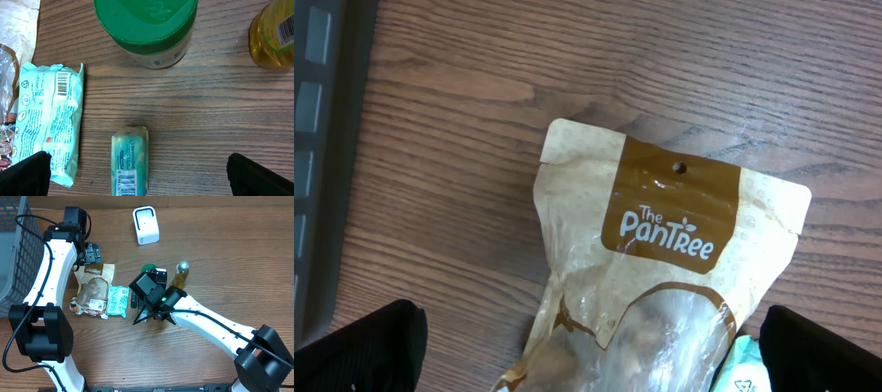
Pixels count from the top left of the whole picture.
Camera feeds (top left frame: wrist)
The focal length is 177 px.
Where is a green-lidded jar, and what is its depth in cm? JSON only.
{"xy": [146, 27], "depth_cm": 10.7}
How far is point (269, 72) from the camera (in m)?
0.169
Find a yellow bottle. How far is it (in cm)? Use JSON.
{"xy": [283, 32], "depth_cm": 12.3}
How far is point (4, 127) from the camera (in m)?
0.193
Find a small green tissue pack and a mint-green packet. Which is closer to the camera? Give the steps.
Small green tissue pack: pixel (130, 160), depth ≈ 13.9 cm
Mint-green packet: pixel (49, 117), depth ≈ 18.7 cm
Compare the depths: 13.9 < 18.7
Closer: small green tissue pack
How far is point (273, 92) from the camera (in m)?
0.168
